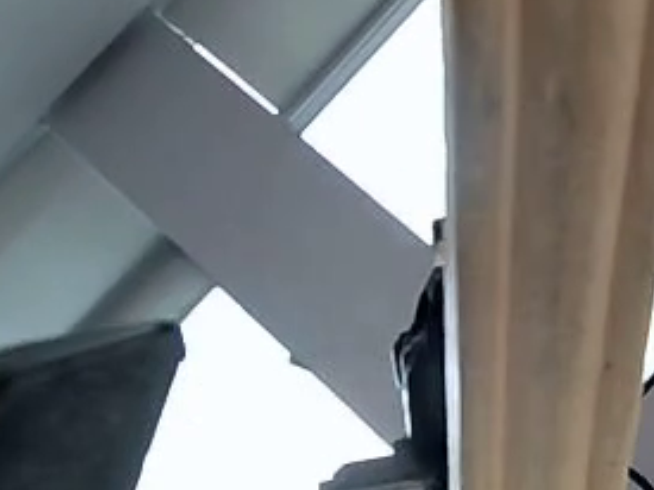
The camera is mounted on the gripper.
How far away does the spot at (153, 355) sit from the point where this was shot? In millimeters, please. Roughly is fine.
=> 89 mm.
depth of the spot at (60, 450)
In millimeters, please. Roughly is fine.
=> 74 mm.
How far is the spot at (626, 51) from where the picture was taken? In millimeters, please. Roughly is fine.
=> 97 mm.
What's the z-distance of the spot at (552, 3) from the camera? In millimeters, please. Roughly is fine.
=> 97 mm.
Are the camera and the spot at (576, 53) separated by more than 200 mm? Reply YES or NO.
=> NO.
